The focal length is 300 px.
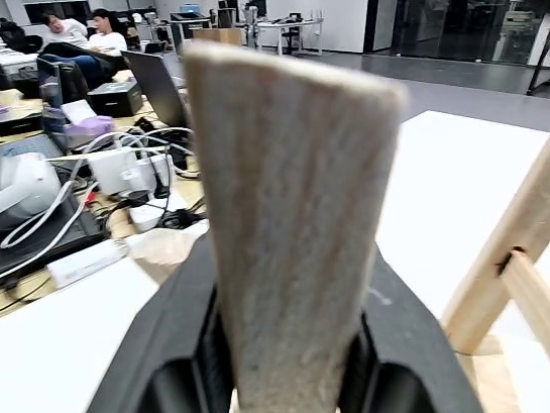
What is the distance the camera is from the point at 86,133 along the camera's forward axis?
0.929m

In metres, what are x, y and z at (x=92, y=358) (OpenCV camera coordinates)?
(-0.202, 0.169, 0.342)

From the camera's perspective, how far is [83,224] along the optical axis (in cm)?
54.9

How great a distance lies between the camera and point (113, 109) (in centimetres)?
121.2

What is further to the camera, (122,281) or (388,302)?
(122,281)

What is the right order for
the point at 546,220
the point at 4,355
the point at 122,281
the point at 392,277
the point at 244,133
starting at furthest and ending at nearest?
1. the point at 122,281
2. the point at 4,355
3. the point at 546,220
4. the point at 392,277
5. the point at 244,133

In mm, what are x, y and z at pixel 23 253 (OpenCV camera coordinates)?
(-383, 73, 479)

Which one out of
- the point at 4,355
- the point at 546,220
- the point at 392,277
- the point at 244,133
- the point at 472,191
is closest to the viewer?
the point at 244,133

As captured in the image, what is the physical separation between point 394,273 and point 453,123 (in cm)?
105.0

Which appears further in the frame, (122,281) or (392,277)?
(122,281)

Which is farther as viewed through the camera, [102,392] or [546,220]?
[546,220]

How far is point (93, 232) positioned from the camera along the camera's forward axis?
52.7 centimetres

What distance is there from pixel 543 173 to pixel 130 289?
1.511 ft

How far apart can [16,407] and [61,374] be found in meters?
0.043

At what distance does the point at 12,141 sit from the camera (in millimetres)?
1014

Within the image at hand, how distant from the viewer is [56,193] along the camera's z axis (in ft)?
1.823

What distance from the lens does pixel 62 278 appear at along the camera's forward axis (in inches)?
16.74

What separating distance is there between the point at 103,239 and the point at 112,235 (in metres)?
0.016

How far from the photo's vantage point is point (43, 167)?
0.557 meters

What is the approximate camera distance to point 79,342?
360 millimetres

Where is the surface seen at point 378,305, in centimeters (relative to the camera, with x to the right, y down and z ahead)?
(2.1, 2.0, 5.9)

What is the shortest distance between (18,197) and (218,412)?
59.9 cm
